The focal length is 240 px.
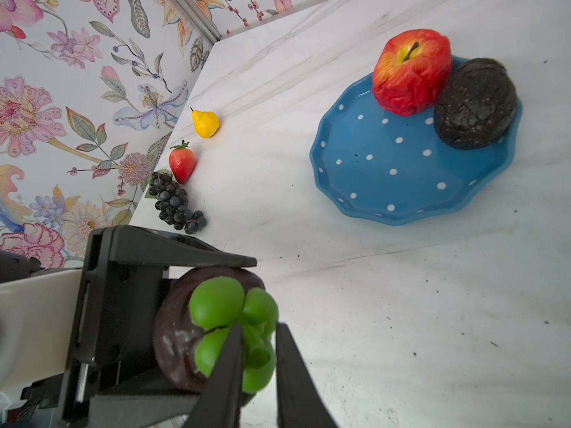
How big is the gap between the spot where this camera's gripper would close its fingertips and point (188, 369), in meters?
0.034

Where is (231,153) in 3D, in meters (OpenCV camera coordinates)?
(-0.109, -0.112, 0.462)

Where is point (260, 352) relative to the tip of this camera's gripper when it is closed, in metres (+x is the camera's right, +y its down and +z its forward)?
(0.000, 0.005, 0.002)

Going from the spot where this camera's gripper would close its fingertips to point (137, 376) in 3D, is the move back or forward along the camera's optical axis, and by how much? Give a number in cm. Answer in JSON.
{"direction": "forward", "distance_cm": 2.4}

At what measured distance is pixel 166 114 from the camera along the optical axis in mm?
658

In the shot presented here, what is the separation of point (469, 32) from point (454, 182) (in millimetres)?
183

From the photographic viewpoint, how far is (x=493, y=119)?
0.689 feet

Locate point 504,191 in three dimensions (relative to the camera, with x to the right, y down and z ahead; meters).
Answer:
(0.194, -0.019, 0.239)

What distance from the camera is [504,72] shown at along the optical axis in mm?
215

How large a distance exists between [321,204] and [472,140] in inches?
6.31

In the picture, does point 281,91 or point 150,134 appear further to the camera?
point 150,134

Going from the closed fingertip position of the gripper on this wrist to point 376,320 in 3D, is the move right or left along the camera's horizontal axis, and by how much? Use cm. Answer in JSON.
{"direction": "right", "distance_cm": 10.0}

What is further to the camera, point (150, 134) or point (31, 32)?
point (150, 134)

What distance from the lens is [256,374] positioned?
98 mm

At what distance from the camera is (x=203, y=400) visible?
0.061 metres

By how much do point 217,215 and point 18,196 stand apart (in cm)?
46.1

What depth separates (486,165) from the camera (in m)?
0.241

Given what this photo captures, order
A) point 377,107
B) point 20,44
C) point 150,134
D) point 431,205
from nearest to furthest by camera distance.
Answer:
point 431,205, point 377,107, point 20,44, point 150,134

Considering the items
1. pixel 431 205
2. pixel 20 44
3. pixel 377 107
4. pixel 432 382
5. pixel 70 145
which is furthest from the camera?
pixel 70 145

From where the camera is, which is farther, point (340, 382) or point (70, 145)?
point (70, 145)

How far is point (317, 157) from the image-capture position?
0.331m

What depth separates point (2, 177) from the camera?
0.429 metres

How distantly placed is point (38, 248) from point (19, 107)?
0.972ft

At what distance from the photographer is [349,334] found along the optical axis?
0.266m

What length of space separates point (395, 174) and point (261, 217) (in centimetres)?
19.1

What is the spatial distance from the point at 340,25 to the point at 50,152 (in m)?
0.654

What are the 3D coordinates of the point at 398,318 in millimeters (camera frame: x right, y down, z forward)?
(107, 93, 249)
